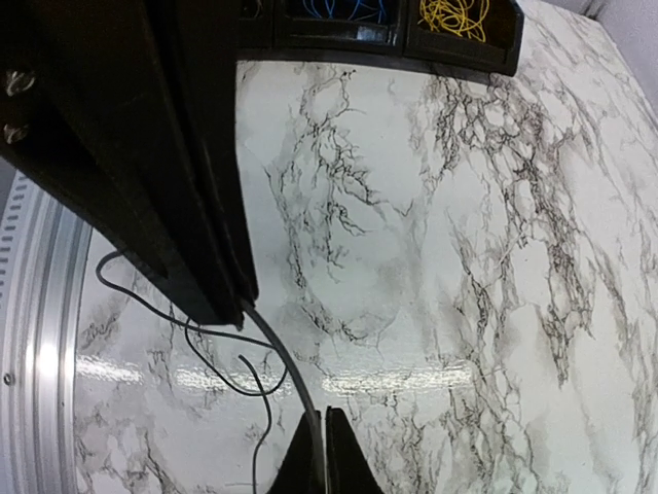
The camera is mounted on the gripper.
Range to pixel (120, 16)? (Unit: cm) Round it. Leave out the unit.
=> 4
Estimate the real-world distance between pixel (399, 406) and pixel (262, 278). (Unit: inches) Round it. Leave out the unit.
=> 5
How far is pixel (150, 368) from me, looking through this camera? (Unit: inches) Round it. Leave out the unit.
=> 9
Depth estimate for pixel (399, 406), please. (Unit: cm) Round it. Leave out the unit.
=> 22
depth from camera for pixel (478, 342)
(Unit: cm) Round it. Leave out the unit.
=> 24
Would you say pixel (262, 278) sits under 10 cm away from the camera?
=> nope
